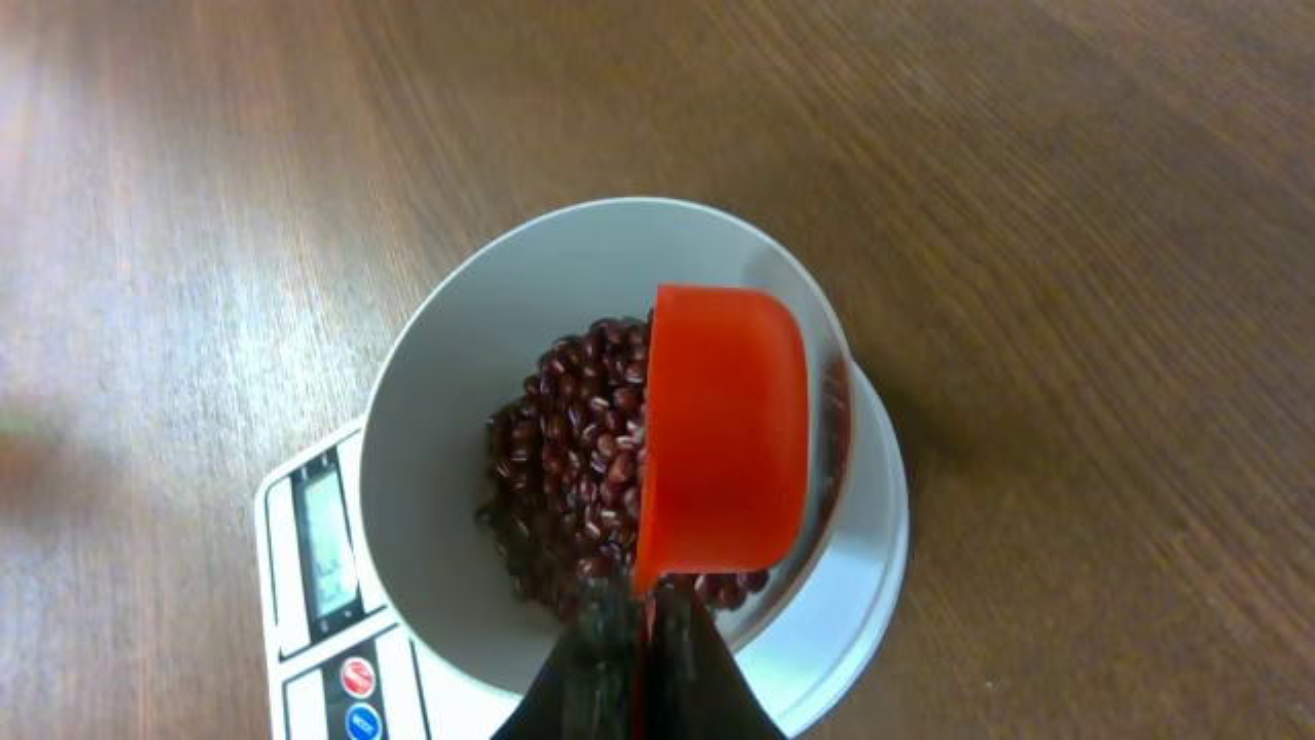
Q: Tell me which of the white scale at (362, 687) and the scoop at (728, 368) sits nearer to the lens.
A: scoop
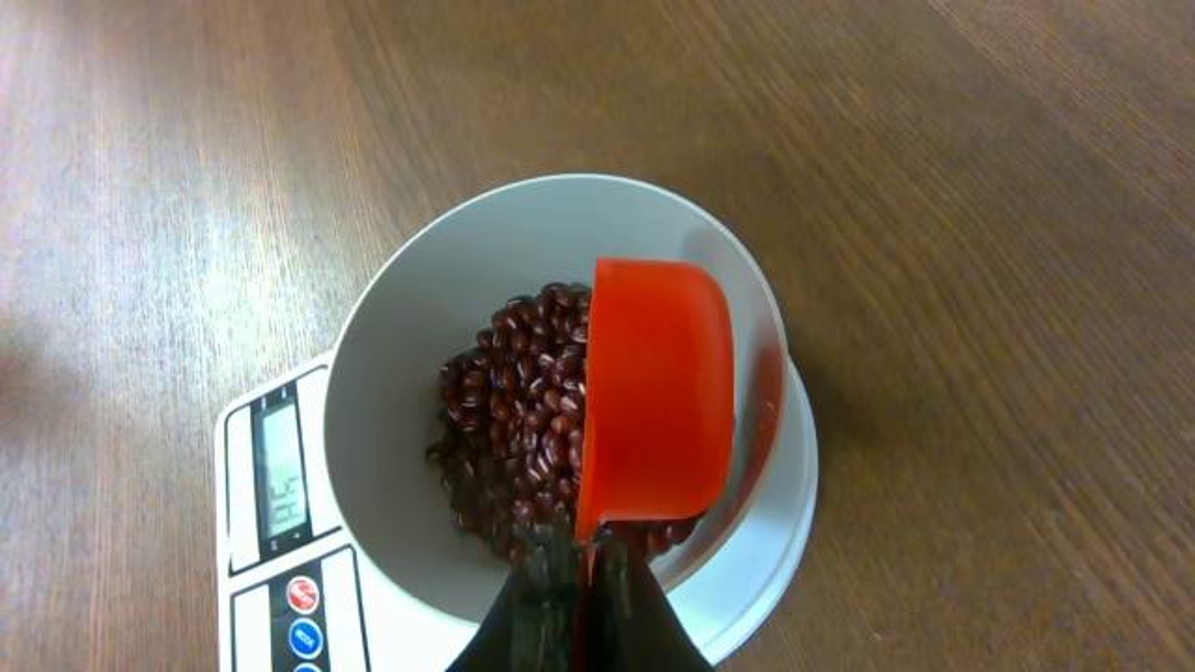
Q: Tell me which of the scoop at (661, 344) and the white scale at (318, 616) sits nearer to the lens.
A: scoop
